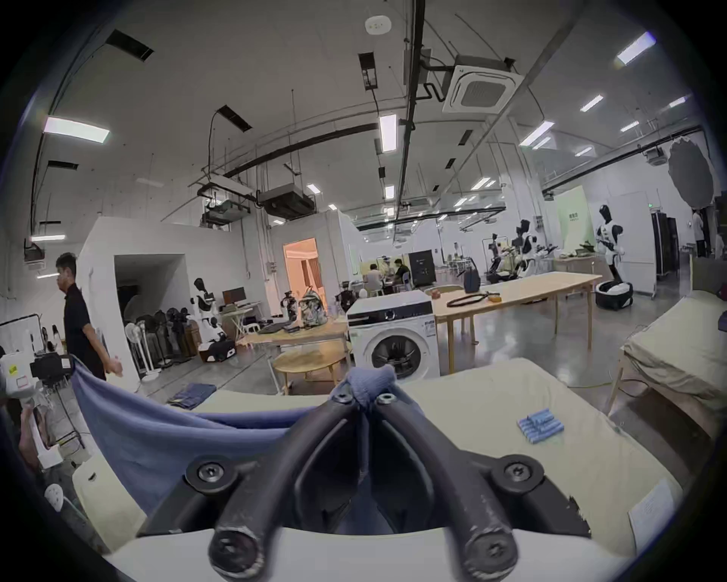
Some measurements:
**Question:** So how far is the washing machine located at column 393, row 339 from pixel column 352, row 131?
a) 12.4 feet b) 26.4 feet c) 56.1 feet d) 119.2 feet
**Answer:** a) 12.4 feet

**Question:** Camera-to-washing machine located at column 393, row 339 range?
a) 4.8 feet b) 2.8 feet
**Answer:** a) 4.8 feet

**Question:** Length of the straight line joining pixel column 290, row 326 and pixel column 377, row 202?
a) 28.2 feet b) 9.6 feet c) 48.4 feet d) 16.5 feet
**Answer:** a) 28.2 feet

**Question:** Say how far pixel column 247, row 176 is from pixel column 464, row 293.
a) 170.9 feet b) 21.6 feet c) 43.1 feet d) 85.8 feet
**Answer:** b) 21.6 feet

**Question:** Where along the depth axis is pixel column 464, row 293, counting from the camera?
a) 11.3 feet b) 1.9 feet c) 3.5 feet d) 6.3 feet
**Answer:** d) 6.3 feet

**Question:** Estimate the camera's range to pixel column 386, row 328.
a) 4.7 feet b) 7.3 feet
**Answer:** a) 4.7 feet

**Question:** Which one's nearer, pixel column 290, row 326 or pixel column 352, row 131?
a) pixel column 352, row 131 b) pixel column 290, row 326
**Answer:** b) pixel column 290, row 326

